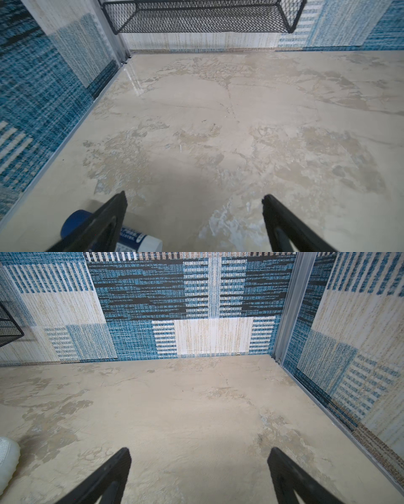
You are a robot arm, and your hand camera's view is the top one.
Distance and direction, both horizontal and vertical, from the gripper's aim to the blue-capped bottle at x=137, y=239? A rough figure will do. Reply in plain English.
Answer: About 5 centimeters to the left and 6 centimeters down.
